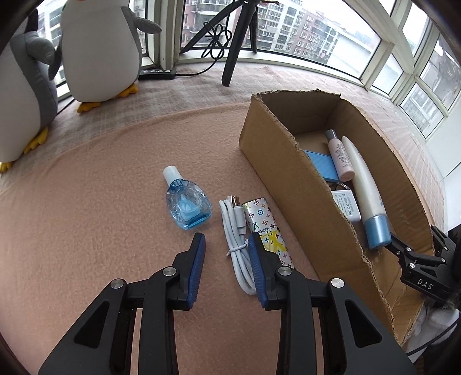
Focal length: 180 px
Query: With axes x right, y down, z forward, give the vector in cm that goes from the camera to the small blue bottle.
Result: (-2.7, 1.1, 12.5)
